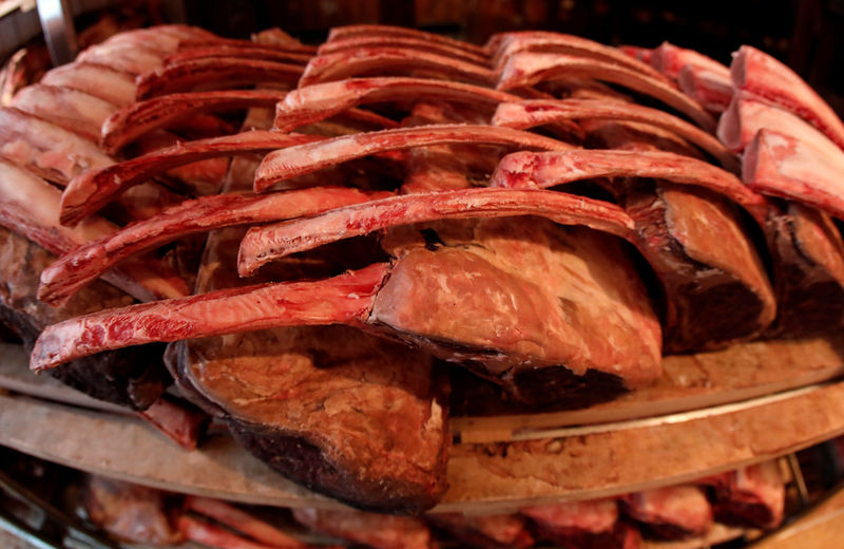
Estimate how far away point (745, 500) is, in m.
0.682
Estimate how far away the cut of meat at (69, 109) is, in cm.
57.0
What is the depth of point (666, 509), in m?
0.666
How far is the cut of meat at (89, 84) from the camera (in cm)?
60.6
